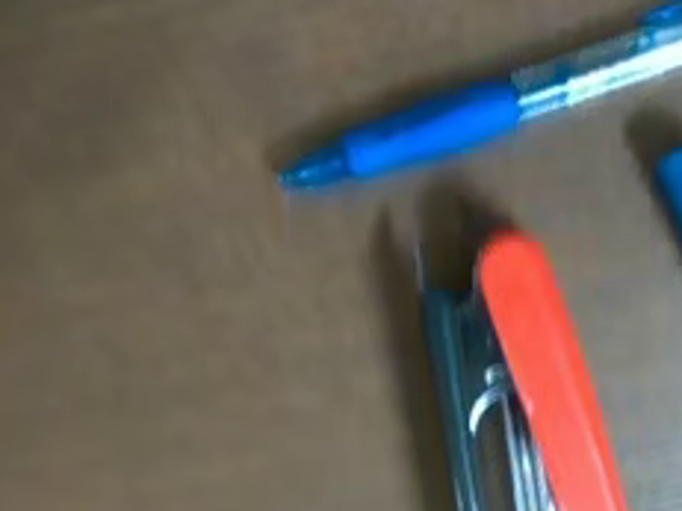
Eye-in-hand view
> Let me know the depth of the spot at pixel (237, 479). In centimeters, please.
23.6
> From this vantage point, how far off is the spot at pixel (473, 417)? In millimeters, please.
214
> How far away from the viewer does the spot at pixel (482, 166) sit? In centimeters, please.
22.5
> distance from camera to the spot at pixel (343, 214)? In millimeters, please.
229
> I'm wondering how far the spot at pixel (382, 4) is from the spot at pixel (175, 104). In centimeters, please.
5.4
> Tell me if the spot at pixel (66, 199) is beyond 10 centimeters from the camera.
Yes.
